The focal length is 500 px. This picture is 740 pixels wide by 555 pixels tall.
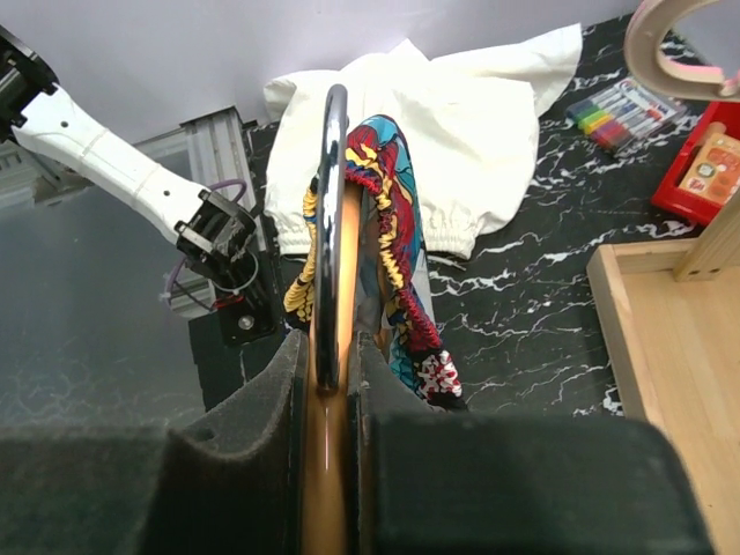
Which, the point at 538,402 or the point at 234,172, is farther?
the point at 234,172

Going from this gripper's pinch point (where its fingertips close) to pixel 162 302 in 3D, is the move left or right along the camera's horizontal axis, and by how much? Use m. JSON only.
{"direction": "left", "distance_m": 0.273}

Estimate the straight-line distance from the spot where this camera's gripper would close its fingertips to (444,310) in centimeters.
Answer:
48.8

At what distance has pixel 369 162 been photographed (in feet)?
0.61

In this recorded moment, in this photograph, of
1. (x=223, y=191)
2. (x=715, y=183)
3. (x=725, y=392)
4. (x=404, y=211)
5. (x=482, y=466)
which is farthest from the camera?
(x=223, y=191)

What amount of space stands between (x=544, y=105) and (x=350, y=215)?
2.196 ft

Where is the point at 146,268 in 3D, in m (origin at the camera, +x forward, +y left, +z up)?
(0.708, 0.320, 0.012)

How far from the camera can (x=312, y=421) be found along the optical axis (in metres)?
0.12

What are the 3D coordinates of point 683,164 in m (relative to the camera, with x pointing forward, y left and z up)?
(0.613, -0.381, 0.137)

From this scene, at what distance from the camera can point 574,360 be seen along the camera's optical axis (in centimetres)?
57.9

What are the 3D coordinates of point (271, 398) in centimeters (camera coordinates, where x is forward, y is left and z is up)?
(9.0, 1.8, -2.2)

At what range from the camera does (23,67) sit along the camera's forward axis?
45.7 centimetres

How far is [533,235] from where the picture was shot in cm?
66.1

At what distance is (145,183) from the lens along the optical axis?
1.691 feet

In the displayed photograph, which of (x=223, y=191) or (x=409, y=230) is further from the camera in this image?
(x=223, y=191)

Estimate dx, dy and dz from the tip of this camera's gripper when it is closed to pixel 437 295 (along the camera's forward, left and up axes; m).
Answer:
(0.487, -0.096, -0.004)

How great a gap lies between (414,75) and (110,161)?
0.43 meters

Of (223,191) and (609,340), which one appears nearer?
(609,340)

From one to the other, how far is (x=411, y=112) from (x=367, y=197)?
1.804ft

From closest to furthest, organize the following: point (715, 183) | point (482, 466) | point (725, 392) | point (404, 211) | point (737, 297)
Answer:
point (482, 466) < point (404, 211) < point (725, 392) < point (737, 297) < point (715, 183)

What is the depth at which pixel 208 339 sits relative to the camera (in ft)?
2.10

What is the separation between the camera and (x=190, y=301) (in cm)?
67.1

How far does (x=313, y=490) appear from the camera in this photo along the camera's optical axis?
0.11 metres

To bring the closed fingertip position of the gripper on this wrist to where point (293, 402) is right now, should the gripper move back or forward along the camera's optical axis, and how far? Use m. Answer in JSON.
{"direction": "back", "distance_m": 0.057}

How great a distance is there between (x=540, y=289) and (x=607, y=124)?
11.26 inches

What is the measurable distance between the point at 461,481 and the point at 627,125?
80.9cm

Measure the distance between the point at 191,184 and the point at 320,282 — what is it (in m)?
0.46
